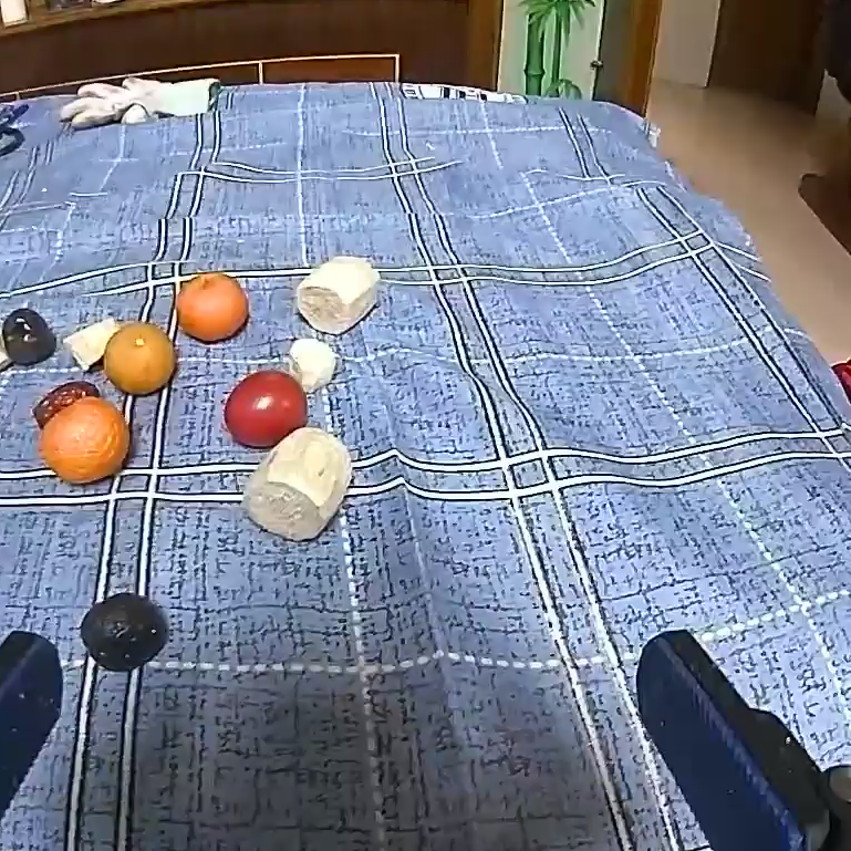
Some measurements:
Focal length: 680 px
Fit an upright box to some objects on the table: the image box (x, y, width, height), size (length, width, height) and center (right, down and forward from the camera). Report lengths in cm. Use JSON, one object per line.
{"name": "black round fruit", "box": [80, 593, 88, 79], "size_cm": [2.5, 1.8, 1.8], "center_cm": [-9.0, 6.6, 18.6]}
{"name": "small white food chunk", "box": [243, 427, 109, 114], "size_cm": [3.4, 2.7, 2.7], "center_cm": [-4.1, 2.4, 22.9]}

